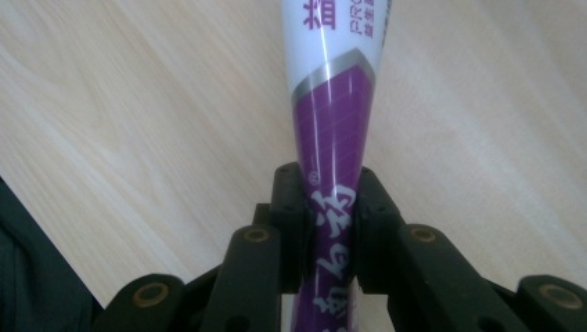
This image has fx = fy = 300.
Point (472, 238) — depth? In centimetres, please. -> about 14 centimetres
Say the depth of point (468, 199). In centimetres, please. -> about 14 centimetres
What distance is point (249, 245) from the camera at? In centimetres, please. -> about 7 centimetres
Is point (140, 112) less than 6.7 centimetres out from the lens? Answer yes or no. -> no
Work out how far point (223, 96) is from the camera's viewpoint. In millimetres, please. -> about 149 millimetres
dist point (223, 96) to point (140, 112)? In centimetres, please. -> about 4 centimetres
